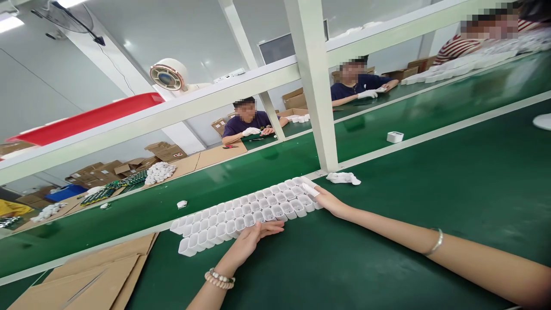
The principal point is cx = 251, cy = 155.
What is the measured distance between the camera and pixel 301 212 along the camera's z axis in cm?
36.8

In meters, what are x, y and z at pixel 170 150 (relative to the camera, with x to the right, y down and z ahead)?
(-2.184, -0.190, 3.674)

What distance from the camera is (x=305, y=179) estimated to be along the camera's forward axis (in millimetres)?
427

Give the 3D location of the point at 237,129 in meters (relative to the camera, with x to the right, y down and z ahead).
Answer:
(-0.124, -0.305, 1.185)

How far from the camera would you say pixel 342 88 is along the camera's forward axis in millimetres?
1270

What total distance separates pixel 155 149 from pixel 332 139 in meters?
4.34

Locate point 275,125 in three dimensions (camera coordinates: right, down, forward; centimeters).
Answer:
(14.0, -23.6, 79.7)

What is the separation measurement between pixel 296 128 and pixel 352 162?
32.44 inches

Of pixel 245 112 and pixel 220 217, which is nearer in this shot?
pixel 220 217

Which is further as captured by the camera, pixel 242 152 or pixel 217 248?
pixel 242 152

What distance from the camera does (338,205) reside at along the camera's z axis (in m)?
0.31

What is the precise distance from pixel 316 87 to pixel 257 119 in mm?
921

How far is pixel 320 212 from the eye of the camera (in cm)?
36.4

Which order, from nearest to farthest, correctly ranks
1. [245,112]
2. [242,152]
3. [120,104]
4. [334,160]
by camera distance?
1. [120,104]
2. [334,160]
3. [242,152]
4. [245,112]

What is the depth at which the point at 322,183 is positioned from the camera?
0.45 metres

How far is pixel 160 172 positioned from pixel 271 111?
0.91 m

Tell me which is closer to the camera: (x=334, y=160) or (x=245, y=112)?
(x=334, y=160)

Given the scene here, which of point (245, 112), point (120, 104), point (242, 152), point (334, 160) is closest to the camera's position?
point (120, 104)

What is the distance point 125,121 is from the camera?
297mm

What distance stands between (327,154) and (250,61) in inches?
23.91

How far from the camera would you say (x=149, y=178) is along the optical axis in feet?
3.02

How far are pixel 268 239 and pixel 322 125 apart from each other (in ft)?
1.34

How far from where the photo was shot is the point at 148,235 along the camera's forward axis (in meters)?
0.48
